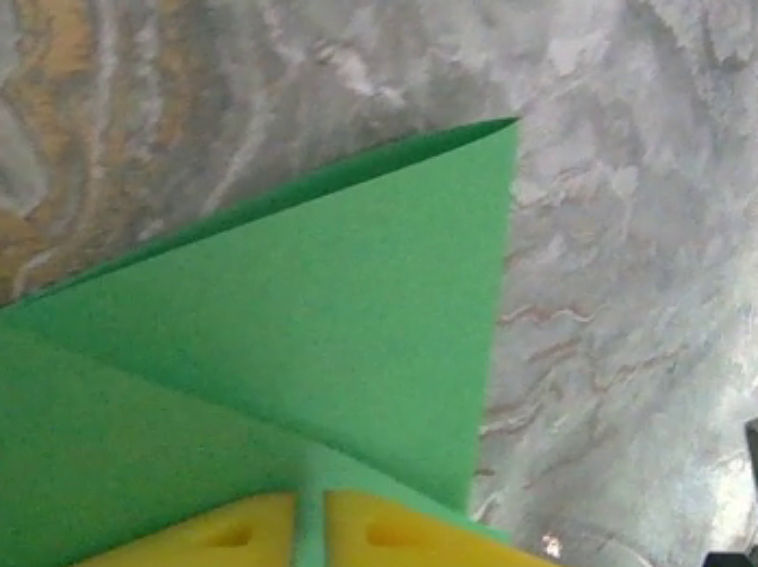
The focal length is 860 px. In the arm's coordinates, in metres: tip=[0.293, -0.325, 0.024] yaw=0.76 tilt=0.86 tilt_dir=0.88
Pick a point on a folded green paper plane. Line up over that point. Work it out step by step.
Folded green paper plane: pixel (239, 370)
Spot straight below the gripper: (247, 504)
Offset right in the picture ≈ -0.006 m
Offset up in the picture ≈ 0.022 m
Picture right, in the arm's axes = (cos(yaw), sin(yaw)) = (cos(0.76), sin(0.76)) = (0.725, 0.689)
Picture up, in the arm's axes = (-sin(yaw), cos(yaw)) = (-0.689, 0.725)
Move = offset right × picture right + offset up × picture up = -0.006 × (0.725, 0.689) + 0.022 × (-0.689, 0.725) = (-0.020, 0.012) m
Goal = tip + move = (0.293, -0.325) + (-0.020, 0.012) = (0.273, -0.313) m
Distance to move = √((-0.020)² + 0.012²) = 0.023 m
Lined up already (within 0.02 m)? 0.023 ≥ 0.02, so no
